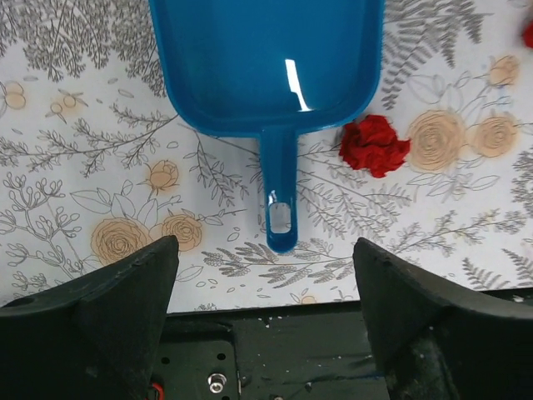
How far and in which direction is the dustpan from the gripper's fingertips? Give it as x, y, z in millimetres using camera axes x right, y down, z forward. (5, -95, 37)
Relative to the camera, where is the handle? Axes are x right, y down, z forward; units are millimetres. (6, -33, 182)
